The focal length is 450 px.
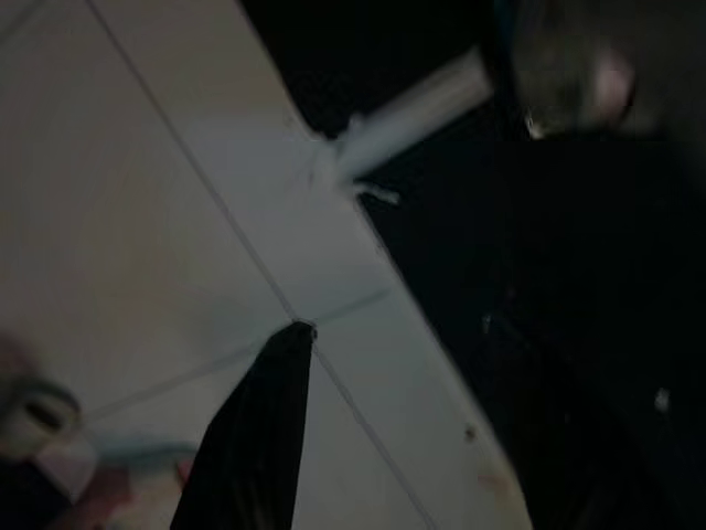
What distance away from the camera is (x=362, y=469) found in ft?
2.758

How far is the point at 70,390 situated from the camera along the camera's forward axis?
905 millimetres

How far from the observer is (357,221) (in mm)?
612

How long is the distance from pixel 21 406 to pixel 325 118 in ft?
2.851

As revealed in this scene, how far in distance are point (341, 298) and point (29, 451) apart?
83.0 centimetres

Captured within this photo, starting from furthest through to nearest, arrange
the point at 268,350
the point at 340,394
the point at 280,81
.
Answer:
1. the point at 340,394
2. the point at 280,81
3. the point at 268,350

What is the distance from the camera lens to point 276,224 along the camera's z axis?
0.649m

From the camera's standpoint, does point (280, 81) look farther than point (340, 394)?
No

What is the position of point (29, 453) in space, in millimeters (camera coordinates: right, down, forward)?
(-723, 417, 988)

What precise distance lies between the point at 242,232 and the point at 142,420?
0.492 meters

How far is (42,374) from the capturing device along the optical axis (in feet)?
2.971

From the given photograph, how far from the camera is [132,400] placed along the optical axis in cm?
87.4

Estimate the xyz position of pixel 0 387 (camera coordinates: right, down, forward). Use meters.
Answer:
(-0.722, 0.249, 0.908)

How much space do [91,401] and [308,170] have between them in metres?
0.690

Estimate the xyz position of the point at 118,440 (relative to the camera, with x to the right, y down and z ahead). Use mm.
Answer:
(-501, 370, 940)

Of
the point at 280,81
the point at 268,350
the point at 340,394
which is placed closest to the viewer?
the point at 268,350

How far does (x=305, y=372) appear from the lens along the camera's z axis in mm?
92

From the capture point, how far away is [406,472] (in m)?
0.822

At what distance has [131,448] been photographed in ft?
3.089

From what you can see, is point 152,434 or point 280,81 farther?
point 152,434

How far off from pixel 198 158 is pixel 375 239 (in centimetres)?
27.7

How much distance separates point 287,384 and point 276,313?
2.149 ft

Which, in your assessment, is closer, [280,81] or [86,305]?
[280,81]
